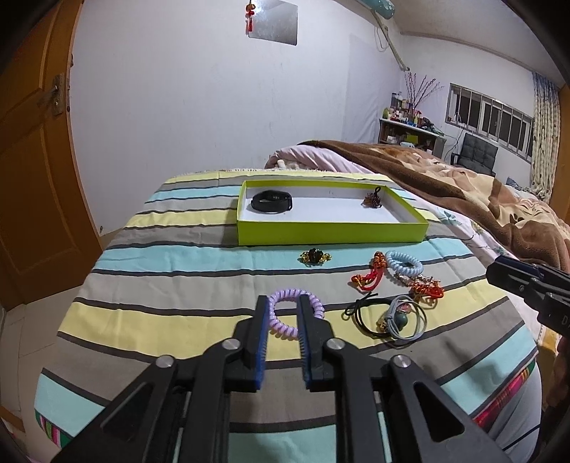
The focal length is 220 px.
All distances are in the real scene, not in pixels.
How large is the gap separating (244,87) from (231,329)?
55.80 inches

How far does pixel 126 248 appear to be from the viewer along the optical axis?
24.8cm

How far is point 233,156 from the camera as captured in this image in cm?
132.2

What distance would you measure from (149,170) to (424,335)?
135.1cm

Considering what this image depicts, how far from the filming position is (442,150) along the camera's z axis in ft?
6.012

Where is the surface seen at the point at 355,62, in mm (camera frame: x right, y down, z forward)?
(681, -1688, 1418)

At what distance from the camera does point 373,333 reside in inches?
6.62

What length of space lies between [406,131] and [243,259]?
2.647 metres

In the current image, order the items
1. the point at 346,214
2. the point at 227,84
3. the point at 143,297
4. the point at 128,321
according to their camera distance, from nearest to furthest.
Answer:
1. the point at 128,321
2. the point at 143,297
3. the point at 346,214
4. the point at 227,84

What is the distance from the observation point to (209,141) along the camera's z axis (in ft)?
3.869

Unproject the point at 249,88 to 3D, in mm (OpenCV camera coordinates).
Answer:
(-204, -993, 1122)

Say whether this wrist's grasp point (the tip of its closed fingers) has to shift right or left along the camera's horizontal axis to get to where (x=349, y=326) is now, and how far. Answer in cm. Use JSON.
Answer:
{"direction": "right", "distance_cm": 6.0}

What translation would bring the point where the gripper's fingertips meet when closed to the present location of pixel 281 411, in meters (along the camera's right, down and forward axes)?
(0.000, 0.078, -0.014)

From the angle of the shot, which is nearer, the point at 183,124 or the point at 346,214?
the point at 346,214

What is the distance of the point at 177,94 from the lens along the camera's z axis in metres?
0.904

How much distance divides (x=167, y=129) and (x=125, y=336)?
47.94 inches

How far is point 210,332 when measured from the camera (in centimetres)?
16.9

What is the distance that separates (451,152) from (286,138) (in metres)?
1.950

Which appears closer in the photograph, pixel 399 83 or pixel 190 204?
pixel 190 204

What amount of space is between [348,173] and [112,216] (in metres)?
1.271

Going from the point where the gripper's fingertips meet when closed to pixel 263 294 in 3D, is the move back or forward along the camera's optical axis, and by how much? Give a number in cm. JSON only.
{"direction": "forward", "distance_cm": 7.7}

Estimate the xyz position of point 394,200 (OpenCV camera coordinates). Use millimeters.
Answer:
(212, -83, 367)

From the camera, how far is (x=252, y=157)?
141.2cm

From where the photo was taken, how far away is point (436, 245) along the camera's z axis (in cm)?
28.4

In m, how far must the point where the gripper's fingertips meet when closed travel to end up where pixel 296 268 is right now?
0.111

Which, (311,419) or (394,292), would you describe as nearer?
(311,419)

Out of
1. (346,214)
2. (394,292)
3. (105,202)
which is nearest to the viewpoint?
(394,292)
